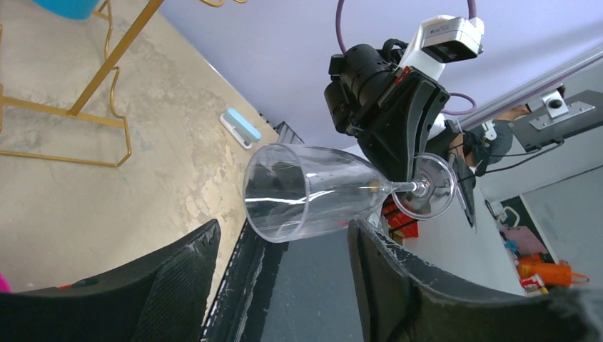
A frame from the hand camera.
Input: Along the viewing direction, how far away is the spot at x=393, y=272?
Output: Roughly 0.087 m.
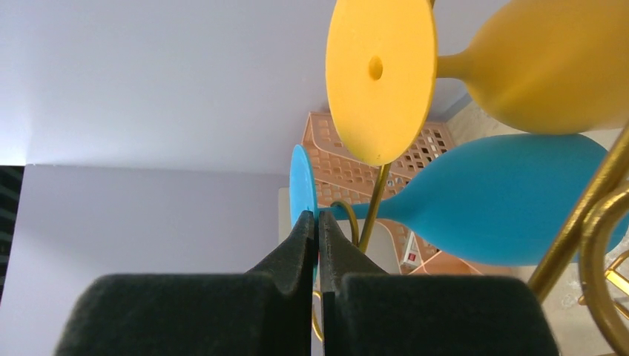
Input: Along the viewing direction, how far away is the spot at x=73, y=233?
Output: Roughly 0.770 m.
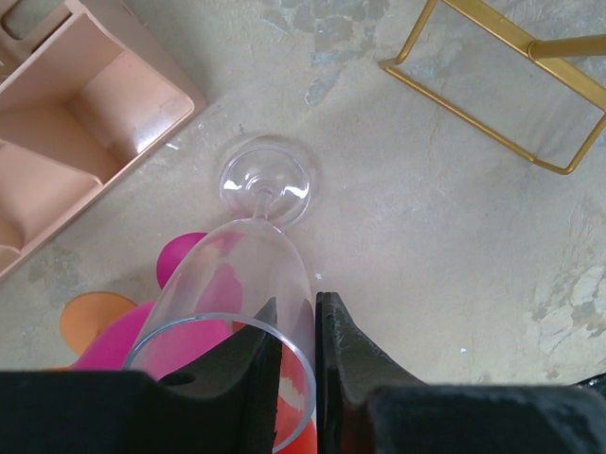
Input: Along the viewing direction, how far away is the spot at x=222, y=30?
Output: Roughly 0.283 m.
